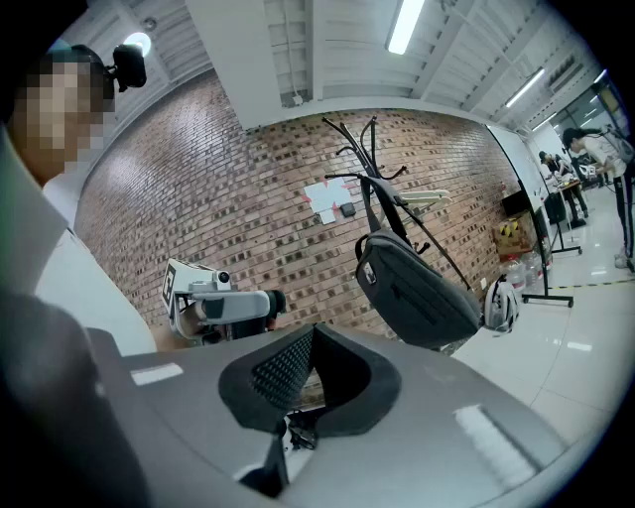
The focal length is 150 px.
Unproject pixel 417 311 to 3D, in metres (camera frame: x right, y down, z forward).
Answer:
(0.278, 0.165, 0.361)

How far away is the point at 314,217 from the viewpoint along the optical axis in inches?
39.55

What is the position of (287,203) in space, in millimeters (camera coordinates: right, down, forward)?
(-217, -341, 1011)

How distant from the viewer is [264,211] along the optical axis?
1.00m

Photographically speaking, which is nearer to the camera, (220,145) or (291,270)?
(291,270)

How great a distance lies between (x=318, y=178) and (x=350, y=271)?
710 millimetres

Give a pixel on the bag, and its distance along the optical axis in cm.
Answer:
[417,288], 35.4 cm

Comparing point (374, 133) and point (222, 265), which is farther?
point (222, 265)

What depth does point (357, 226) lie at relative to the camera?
1.01m

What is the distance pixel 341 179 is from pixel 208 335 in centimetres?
115.2

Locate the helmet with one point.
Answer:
(501,304)

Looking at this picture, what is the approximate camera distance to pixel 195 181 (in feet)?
3.36

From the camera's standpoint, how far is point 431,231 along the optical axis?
101.8 cm

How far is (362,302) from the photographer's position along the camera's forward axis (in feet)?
3.12

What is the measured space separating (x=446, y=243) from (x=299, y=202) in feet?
4.03

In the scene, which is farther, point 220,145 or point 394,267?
point 220,145

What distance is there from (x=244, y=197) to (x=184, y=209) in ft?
1.94

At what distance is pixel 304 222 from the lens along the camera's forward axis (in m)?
1.00

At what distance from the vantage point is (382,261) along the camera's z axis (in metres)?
0.42
